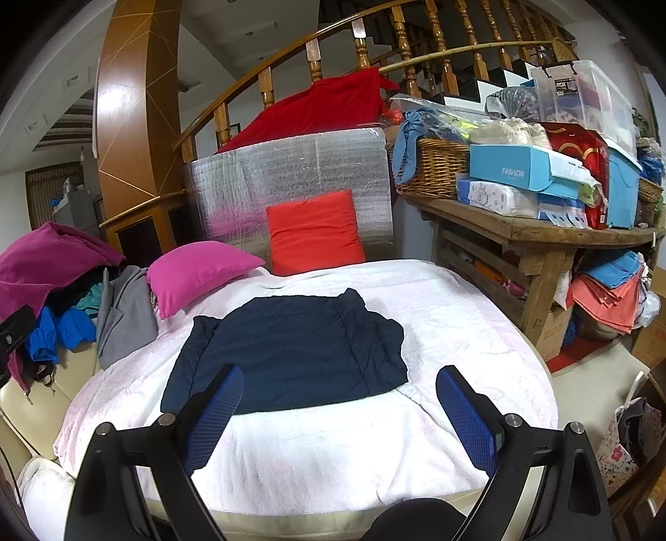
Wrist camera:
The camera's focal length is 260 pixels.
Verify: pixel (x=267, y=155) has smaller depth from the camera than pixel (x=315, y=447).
No.
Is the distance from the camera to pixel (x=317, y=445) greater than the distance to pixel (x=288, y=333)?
No.
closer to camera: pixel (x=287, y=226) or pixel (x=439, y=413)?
pixel (x=439, y=413)
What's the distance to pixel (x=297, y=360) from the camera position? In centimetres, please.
44.9
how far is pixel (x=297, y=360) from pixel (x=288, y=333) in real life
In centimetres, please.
8.0
